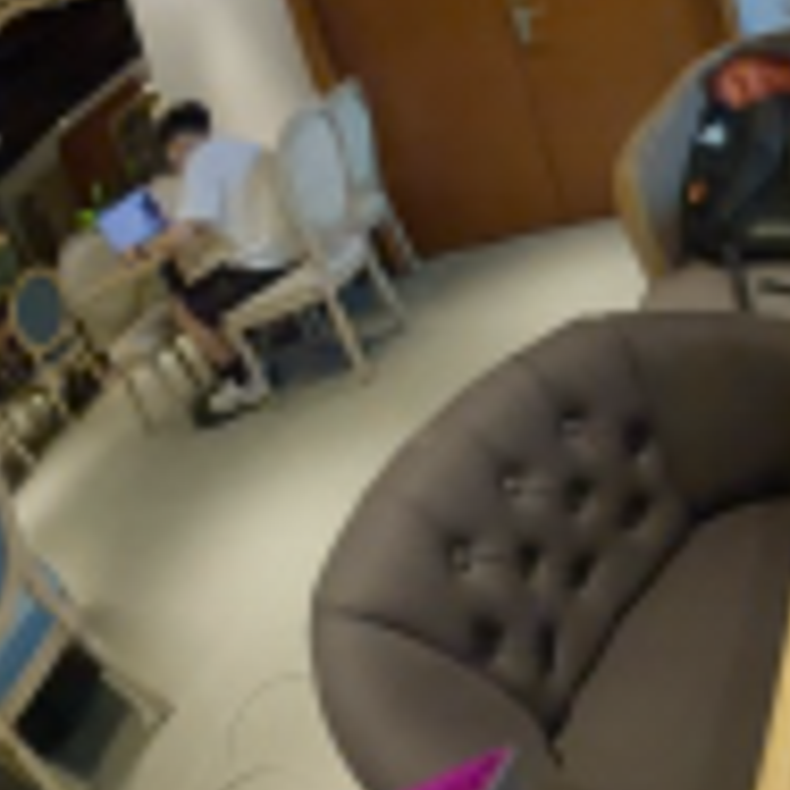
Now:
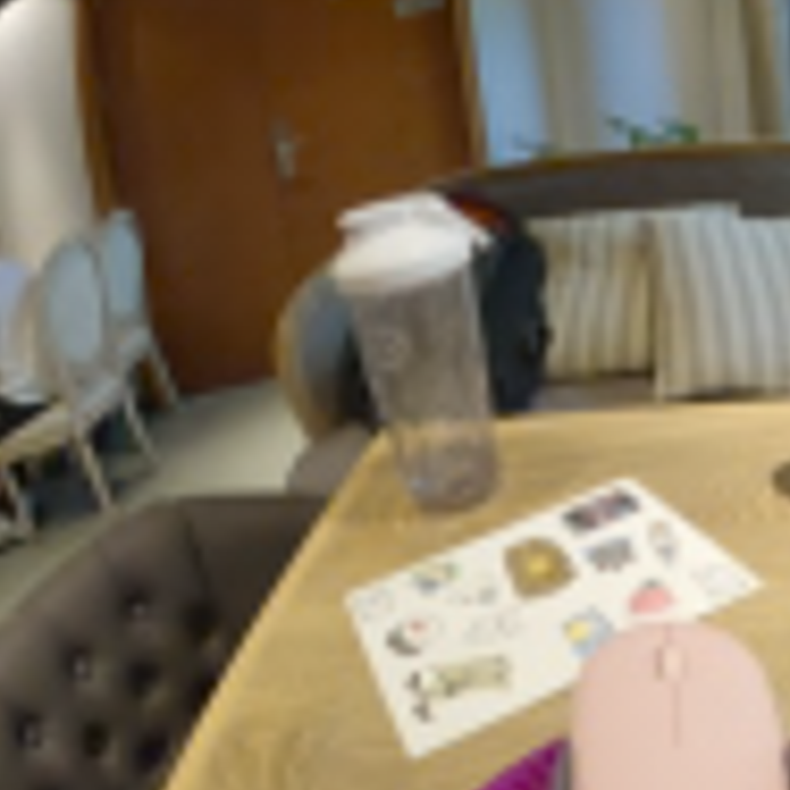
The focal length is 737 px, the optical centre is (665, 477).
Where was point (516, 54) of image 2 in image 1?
out of view
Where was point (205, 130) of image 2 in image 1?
[431, 2]
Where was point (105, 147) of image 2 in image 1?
[316, 25]
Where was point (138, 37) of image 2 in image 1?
out of view
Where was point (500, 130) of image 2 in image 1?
out of view
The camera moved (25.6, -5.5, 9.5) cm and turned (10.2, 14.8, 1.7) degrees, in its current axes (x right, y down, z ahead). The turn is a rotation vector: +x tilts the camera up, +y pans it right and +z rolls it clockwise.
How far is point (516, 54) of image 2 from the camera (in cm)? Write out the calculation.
In image 1: out of view, so can't triangulate
Depth by eye ≈ 252.2 cm
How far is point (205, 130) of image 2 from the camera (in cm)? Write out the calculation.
In image 1: (431, 2)
Lens distortion: too large to triangulate
Depth by eye ≈ 250.2 cm
